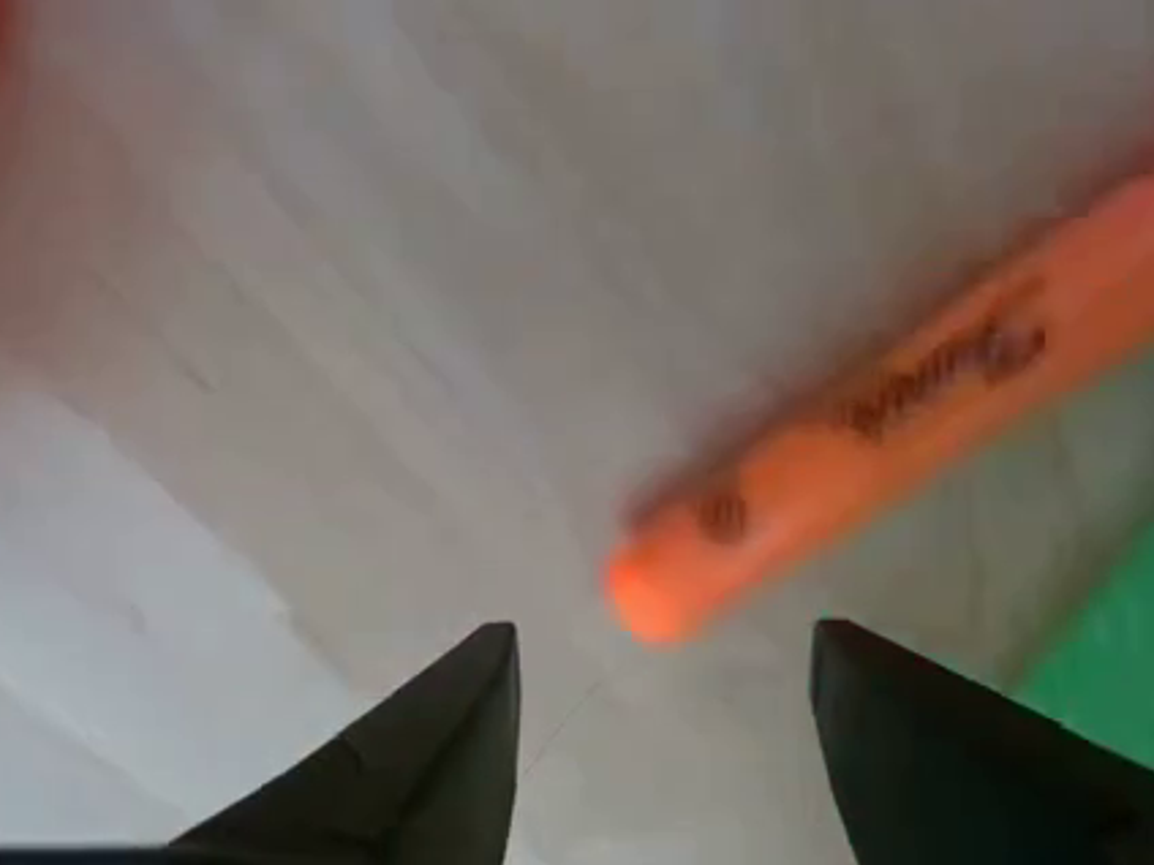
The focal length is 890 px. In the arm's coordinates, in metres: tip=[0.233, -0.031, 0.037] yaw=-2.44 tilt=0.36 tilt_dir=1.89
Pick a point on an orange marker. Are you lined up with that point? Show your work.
Orange marker: pixel (975, 368)
Spot straight below the gripper: (672, 459)
Offset right in the image ≈ 0.038 m
Offset up in the image ≈ 0.026 m
Image right, in the arm's axes = (cos(yaw), sin(yaw)) = (cos(-2.44), sin(-2.44)) = (-0.764, -0.645)
Image up, in the arm's axes = (-sin(yaw), cos(yaw)) = (0.645, -0.764)
Move = offset right × image right + offset up × image up = 0.038 × (-0.764, -0.645) + 0.026 × (0.645, -0.764) = (-0.012, -0.044) m
Goal = tip + move = (0.233, -0.031) + (-0.012, -0.044) = (0.221, -0.075) m
Length of the move = √((-0.012)² + (-0.044)²) = 0.046 m
Lined up (within 0.02 m)? 0.046 ≥ 0.02, so no
